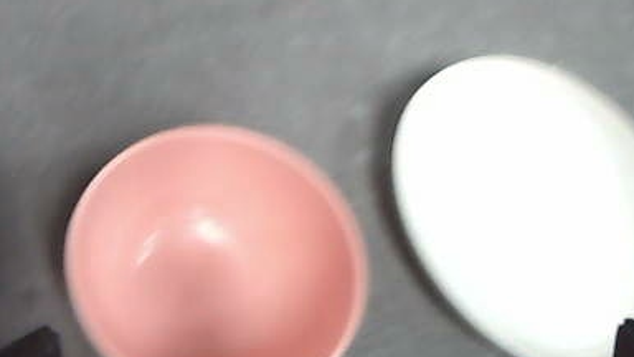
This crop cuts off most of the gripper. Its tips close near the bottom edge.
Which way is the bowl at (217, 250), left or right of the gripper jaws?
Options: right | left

left

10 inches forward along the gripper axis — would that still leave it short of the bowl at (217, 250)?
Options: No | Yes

No

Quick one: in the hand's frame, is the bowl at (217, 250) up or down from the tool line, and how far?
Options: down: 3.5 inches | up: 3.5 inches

down: 3.5 inches

